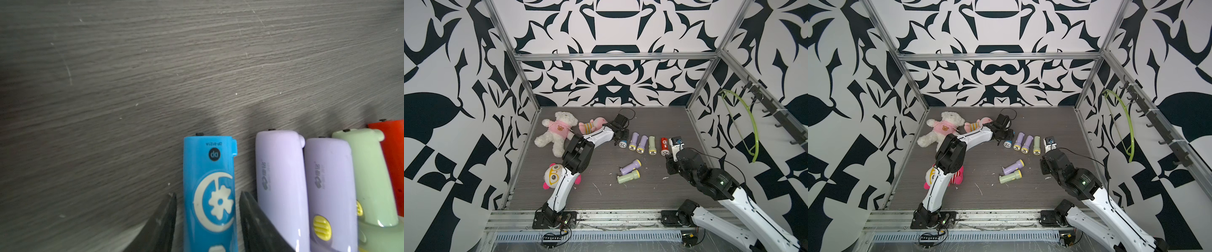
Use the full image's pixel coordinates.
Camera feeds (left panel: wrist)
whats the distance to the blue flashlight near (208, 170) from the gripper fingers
2.8 centimeters
